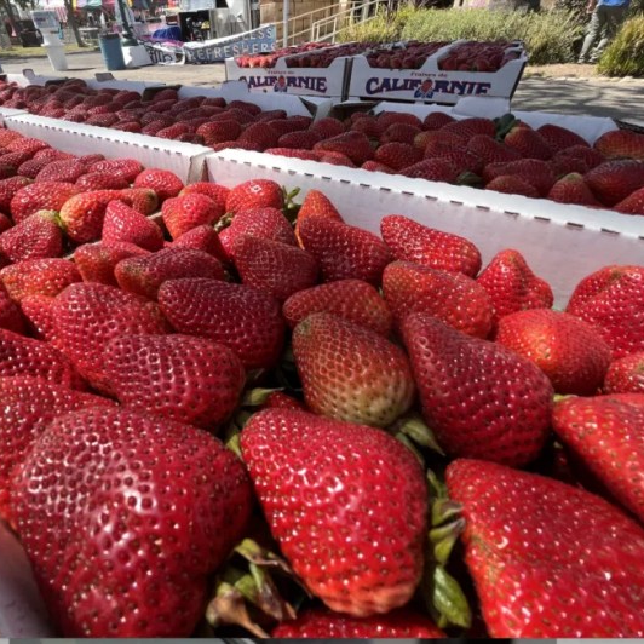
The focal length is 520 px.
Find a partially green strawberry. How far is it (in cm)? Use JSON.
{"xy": [339, 501], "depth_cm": 10.4}
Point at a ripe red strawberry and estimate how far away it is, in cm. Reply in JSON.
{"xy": [153, 530], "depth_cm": 10.2}
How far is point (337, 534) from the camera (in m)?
0.103
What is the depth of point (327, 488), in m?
0.106
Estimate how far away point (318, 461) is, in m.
0.109
